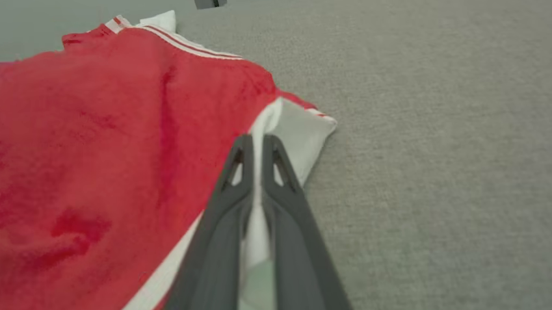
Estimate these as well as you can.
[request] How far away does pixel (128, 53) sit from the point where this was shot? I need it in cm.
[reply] 19cm
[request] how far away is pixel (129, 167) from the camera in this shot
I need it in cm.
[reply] 14cm
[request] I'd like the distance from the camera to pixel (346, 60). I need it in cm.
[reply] 22cm
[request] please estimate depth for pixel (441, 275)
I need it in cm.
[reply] 13cm
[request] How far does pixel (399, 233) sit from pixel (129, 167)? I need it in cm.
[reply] 12cm
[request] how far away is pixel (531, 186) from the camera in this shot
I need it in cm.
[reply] 15cm
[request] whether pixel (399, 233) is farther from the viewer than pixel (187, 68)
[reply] No
